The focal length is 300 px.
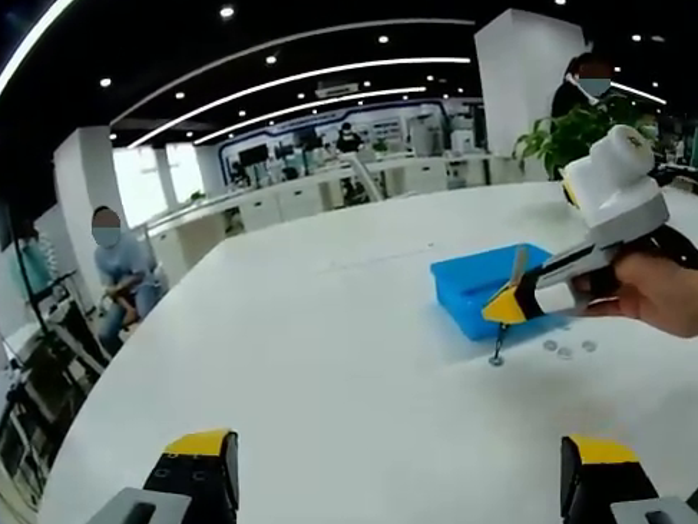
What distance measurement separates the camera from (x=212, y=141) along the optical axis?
538.2 centimetres

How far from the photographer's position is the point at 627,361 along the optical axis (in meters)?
0.20

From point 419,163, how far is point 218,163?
4.53 m

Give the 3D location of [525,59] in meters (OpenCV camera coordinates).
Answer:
(1.654, -2.156, 2.203)

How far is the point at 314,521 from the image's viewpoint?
0.527ft

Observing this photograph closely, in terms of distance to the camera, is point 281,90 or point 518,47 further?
point 281,90

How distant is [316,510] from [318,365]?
175 millimetres

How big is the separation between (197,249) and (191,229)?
0.746 feet

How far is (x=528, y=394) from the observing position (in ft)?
0.71

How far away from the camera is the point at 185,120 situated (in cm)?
473.6

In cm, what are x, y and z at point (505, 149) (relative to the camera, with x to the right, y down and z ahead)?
(177.8, -138.1, 306.9)

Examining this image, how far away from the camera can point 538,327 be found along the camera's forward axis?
29.5cm

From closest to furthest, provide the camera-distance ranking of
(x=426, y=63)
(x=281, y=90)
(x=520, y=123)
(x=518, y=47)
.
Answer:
1. (x=518, y=47)
2. (x=520, y=123)
3. (x=426, y=63)
4. (x=281, y=90)

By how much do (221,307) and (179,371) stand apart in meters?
0.18

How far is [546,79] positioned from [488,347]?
10.991ft

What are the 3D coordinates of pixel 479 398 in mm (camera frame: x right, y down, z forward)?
(114, 123, 233)

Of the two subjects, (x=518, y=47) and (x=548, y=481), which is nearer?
(x=548, y=481)

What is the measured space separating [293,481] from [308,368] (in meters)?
0.14

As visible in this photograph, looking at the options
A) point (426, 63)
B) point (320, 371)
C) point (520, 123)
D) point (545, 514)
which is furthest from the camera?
point (426, 63)

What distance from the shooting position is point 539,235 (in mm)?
538

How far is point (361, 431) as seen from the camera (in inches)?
9.22

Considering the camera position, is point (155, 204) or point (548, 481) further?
point (155, 204)

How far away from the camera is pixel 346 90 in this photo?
4864mm
